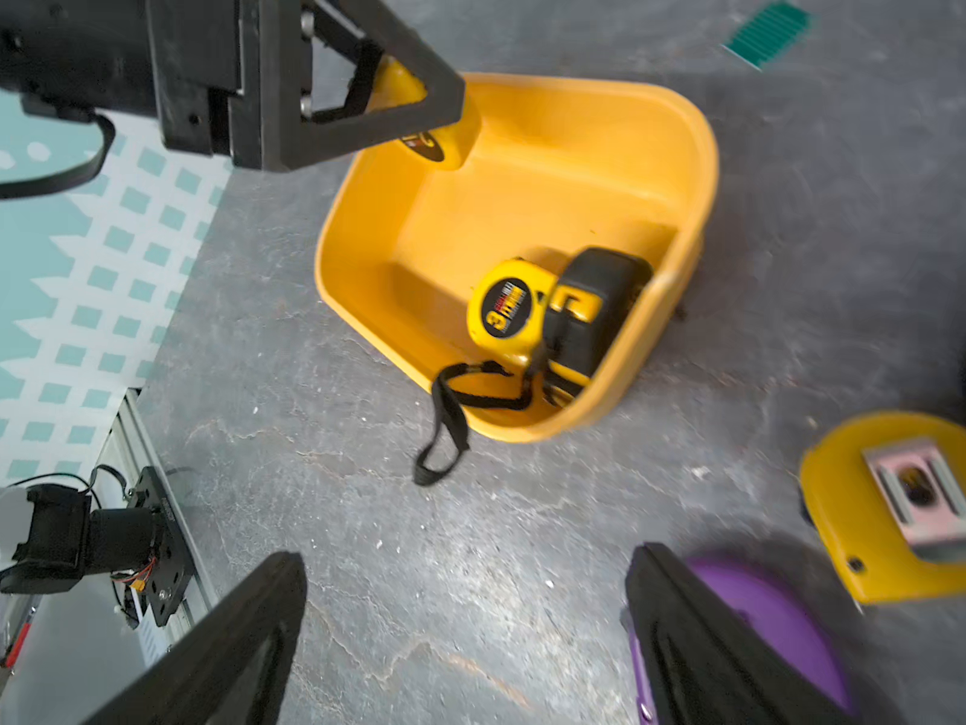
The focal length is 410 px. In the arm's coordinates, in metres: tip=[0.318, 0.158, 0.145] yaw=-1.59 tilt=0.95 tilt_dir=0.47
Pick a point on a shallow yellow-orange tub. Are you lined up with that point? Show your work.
Shallow yellow-orange tub: pixel (592, 167)
Going straight down, the gripper lands at: (621, 542)
Error right in the image ≈ 0.009 m (as if seen from straight overhead; perspective puts the point's pixel left of the landing spot)
Error up in the image ≈ 0.204 m
Image right, in the arm's axes = (cos(yaw), sin(yaw)) = (cos(-1.59), sin(-1.59)) = (-0.019, -1.000)
Image up, in the arm's axes = (-sin(yaw), cos(yaw)) = (1.000, -0.019)
Move = error right × image right + error up × image up = 0.009 × (-0.019, -1.000) + 0.204 × (1.000, -0.019) = (0.204, -0.013) m
New position = tip + move = (0.318, 0.158) + (0.204, -0.013) = (0.522, 0.145) m
Length of the move = √(0.204² + (-0.013)²) = 0.204 m
Lined up (within 0.02 m)? 0.204 ≥ 0.02, so no
